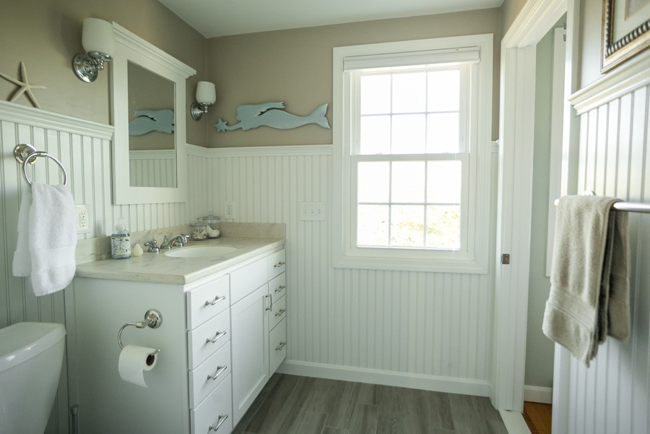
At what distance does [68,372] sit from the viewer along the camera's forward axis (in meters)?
1.52

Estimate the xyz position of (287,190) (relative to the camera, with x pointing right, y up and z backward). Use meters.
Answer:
(-0.26, 0.18, -2.41)

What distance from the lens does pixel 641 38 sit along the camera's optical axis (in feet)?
2.79

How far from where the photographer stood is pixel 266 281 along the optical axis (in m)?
2.12

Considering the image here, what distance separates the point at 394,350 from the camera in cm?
233

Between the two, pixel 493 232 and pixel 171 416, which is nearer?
pixel 171 416

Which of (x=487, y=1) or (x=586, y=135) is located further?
(x=487, y=1)

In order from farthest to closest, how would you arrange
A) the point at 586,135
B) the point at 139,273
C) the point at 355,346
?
1. the point at 355,346
2. the point at 139,273
3. the point at 586,135

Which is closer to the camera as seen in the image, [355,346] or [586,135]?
[586,135]

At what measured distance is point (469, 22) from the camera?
212cm

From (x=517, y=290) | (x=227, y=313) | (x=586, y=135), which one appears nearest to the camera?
(x=586, y=135)

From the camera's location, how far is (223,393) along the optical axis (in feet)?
5.37

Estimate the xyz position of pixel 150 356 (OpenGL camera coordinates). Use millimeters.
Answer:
(-673, -539, -1345)

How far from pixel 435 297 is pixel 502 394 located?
0.65 metres

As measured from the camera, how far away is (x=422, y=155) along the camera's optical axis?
7.34ft

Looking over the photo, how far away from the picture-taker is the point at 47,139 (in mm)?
1436

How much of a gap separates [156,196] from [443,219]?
1.77 meters

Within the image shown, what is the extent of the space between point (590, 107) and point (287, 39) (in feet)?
6.21

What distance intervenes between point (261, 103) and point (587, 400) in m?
2.30

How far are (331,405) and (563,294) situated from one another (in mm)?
1554

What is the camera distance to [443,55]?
2.13 m

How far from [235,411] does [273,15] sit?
2.29 meters

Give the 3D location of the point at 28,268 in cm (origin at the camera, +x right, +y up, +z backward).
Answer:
(-108, -19, -127)
